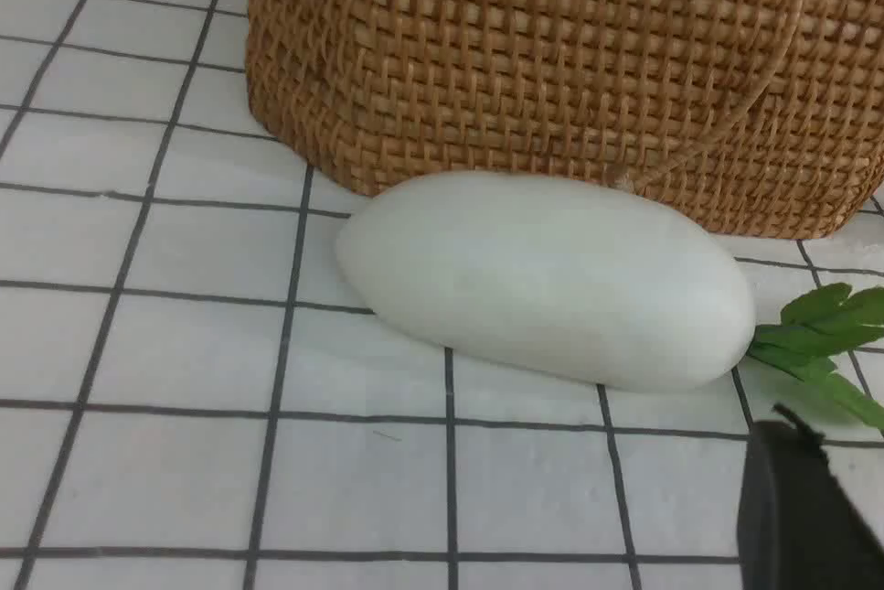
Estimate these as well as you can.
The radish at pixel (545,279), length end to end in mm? 126
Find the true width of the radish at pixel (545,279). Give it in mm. 57
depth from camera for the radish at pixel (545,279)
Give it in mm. 225
